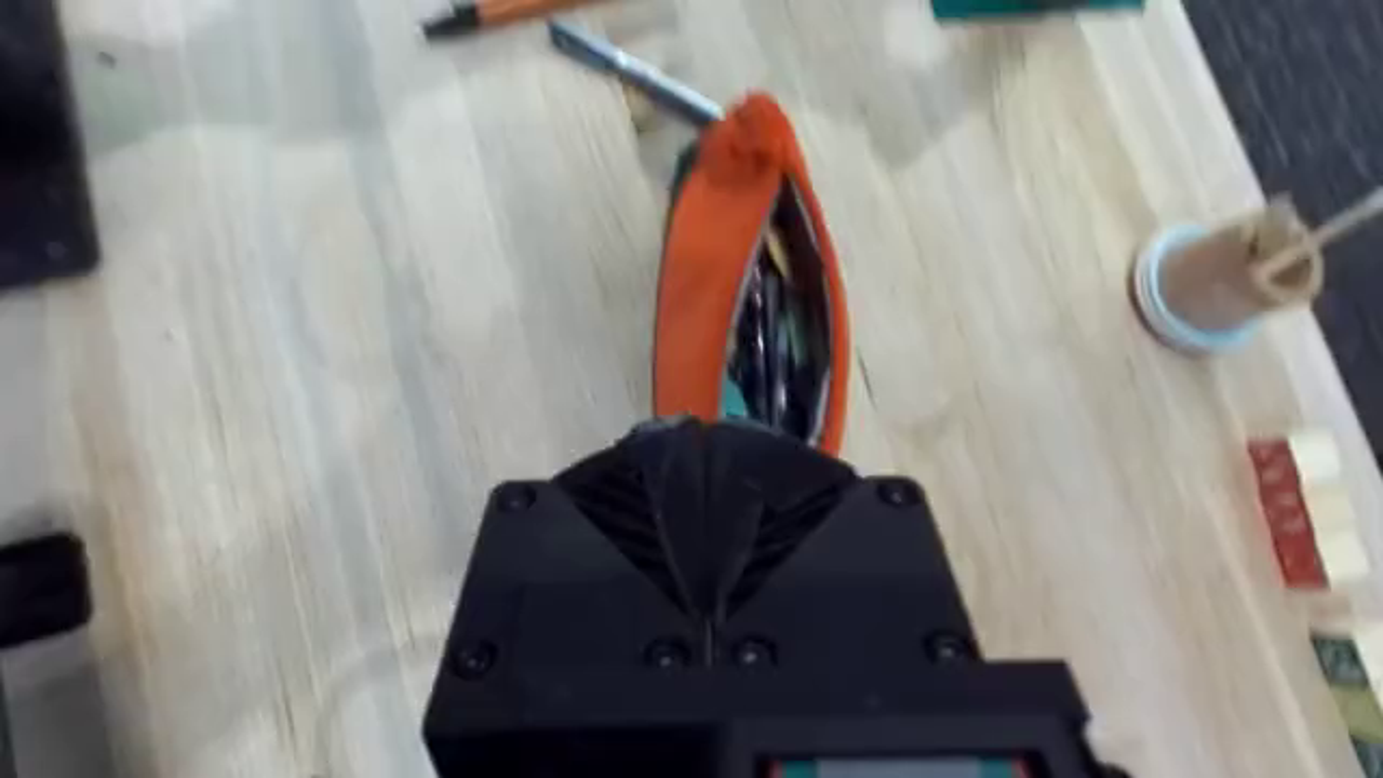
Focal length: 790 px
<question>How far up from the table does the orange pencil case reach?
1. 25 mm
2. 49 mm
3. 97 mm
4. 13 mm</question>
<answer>3.</answer>
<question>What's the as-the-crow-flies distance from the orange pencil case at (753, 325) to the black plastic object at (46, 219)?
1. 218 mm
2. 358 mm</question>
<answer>2.</answer>
